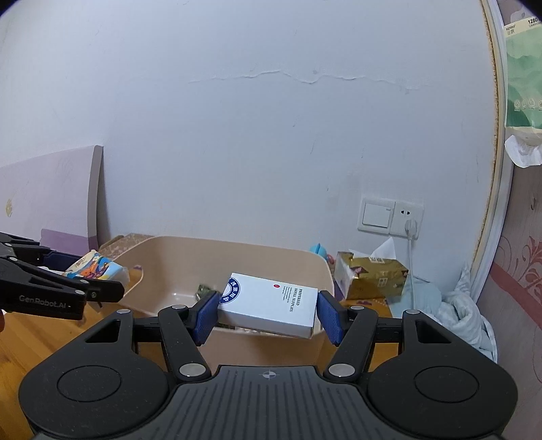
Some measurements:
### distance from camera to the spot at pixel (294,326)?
12.4 centimetres

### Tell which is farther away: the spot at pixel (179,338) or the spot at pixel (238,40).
the spot at pixel (238,40)

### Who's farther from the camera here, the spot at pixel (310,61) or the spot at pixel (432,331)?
the spot at pixel (310,61)

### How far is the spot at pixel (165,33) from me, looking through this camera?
49.8 centimetres

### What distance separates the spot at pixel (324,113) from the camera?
52.8 centimetres

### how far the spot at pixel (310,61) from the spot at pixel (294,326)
59.4 centimetres

